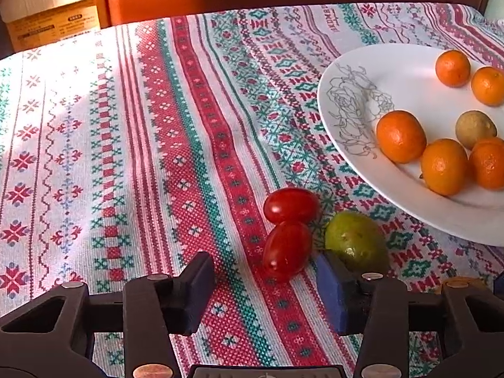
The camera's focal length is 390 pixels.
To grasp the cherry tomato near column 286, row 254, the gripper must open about 2.0 cm.
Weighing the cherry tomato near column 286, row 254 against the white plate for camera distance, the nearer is the cherry tomato.
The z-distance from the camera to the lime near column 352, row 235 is 16.5 cm.
